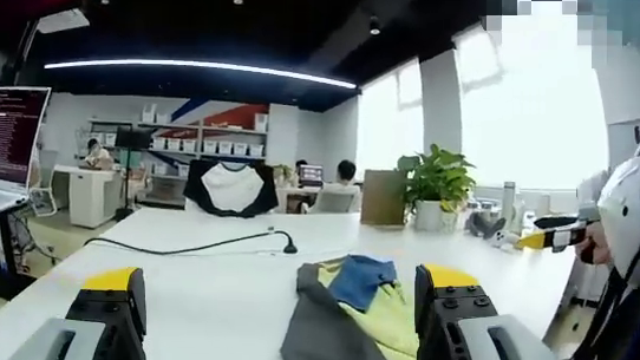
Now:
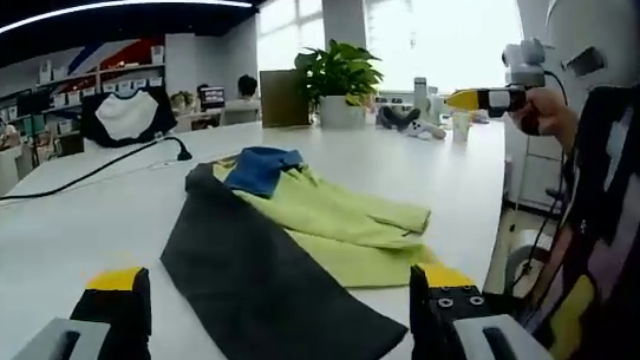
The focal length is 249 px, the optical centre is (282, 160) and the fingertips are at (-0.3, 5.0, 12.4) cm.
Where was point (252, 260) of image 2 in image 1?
out of view
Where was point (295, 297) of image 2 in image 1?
out of view
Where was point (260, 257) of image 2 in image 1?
out of view
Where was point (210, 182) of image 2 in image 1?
[318, 288]
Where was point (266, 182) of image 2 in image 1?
[364, 296]
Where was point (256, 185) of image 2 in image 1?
[357, 299]
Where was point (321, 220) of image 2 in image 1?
[406, 338]
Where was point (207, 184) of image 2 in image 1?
[315, 290]
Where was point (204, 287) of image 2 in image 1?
out of view
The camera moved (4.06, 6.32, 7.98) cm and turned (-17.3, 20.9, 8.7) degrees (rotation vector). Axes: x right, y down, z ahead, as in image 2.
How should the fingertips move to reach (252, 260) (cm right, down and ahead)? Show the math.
In image 1: out of view, so can't triangulate
Depth by eye ≈ 18.7 cm
Right of the camera ≈ -2.4 cm
Down from the camera ≈ 8.0 cm
Offset = (right, down, depth) - fingertips = (-2.4, 8.0, 18.7) - (-0.3, 5.0, 12.4) = (-2.1, 3.0, 6.3) cm
Is that point where the fingertips would close? no
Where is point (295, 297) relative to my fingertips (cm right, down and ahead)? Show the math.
In image 1: out of view, so can't triangulate
Depth by eye ≈ 15.0 cm
Right of the camera ≈ 0.9 cm
Down from the camera ≈ 9.3 cm
Offset = (right, down, depth) - fingertips = (0.9, 9.3, 15.0) - (-0.3, 5.0, 12.4) = (1.2, 4.3, 2.6) cm
Is that point where the fingertips would close? no
